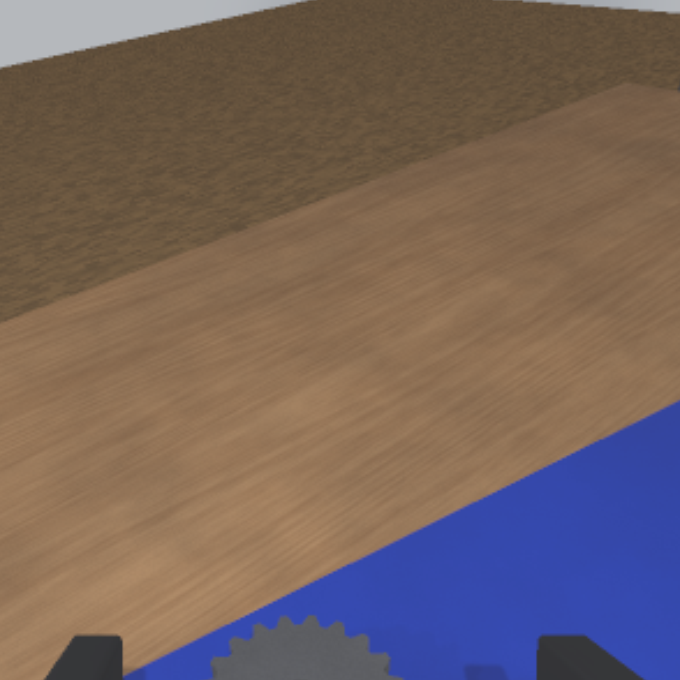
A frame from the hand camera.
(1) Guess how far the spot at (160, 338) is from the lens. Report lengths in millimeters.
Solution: Roughly 317 millimetres.
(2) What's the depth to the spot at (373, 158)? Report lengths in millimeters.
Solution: Roughly 2564 millimetres.
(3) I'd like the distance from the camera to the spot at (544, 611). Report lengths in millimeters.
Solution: Roughly 193 millimetres.
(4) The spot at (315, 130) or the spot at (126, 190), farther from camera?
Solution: The spot at (315, 130).
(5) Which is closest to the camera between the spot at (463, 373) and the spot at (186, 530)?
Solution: The spot at (186, 530).
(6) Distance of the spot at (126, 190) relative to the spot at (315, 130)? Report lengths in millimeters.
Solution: Roughly 849 millimetres.
